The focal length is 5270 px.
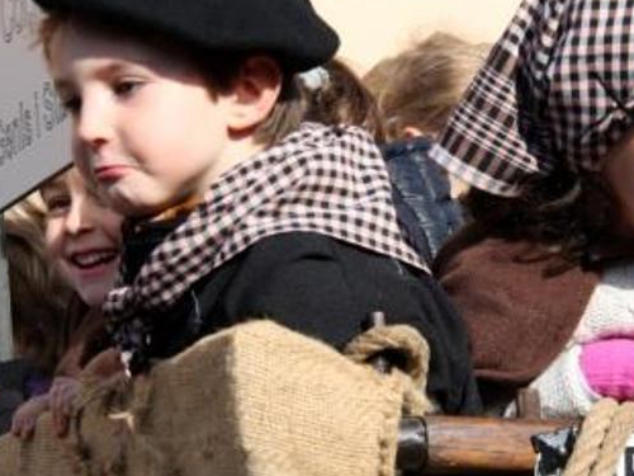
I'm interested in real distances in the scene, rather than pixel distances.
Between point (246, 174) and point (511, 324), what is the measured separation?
1.26 feet

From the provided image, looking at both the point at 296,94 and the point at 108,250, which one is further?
the point at 108,250

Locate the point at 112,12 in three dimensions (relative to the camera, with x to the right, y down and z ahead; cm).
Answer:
(-20, -22, 519)

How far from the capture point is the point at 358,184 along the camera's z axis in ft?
16.9

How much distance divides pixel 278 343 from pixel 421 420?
0.21 metres

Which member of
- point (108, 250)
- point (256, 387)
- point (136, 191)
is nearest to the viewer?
point (256, 387)

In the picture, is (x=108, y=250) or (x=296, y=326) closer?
(x=296, y=326)

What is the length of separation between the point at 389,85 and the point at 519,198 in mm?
2609

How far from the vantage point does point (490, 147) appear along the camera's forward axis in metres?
5.55

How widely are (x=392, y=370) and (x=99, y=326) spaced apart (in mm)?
2669

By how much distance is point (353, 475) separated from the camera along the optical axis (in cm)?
457

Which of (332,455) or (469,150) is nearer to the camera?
(332,455)

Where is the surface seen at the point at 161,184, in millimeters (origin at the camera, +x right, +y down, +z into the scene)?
(-156, -54, 5297)

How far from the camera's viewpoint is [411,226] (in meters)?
5.87

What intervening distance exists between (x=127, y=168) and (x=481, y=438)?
693 mm

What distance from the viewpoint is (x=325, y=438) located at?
4.55 meters

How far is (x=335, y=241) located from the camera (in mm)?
5027

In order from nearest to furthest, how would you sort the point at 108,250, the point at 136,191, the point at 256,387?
1. the point at 256,387
2. the point at 136,191
3. the point at 108,250

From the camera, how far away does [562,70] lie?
17.6 feet

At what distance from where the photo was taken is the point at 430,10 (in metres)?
12.8

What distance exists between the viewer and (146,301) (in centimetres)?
522

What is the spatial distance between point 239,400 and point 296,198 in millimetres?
599

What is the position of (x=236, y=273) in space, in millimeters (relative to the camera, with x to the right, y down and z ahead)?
(-77, 34, 5024)
